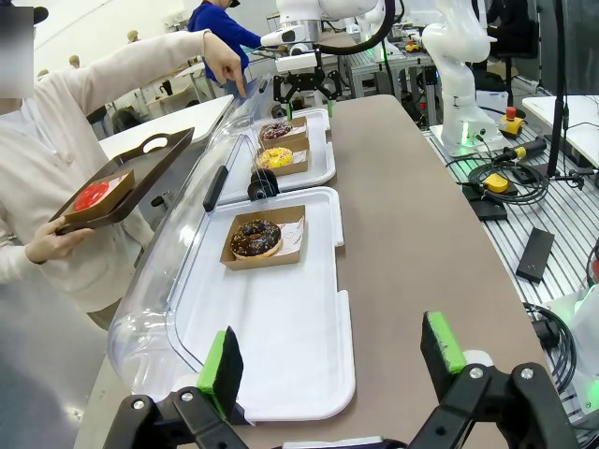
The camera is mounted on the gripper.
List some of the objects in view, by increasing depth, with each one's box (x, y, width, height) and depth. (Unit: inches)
1. clear plastic cover: [109, 79, 160, 321]; 11.4 in
2. white plastic tray: [173, 187, 182, 235]; 18.3 in
3. brown cardboard box: [64, 170, 71, 53]; 19.8 in
4. chocolate donut: [230, 220, 52, 39]; 23.1 in
5. brown cardboard box: [220, 205, 87, 65]; 25.1 in
6. white plastic tray: [219, 109, 117, 95]; 31.0 in
7. yellow donut: [260, 147, 33, 21]; 32.1 in
8. brown cardboard box: [252, 138, 58, 39]; 34.6 in
9. chocolate donut: [262, 122, 31, 18]; 37.1 in
10. red emergency stop button: [506, 107, 11, 13]; 37.2 in
11. brown cardboard box: [259, 117, 50, 32]; 39.7 in
12. black office chair: [495, 21, 44, 85]; 86.2 in

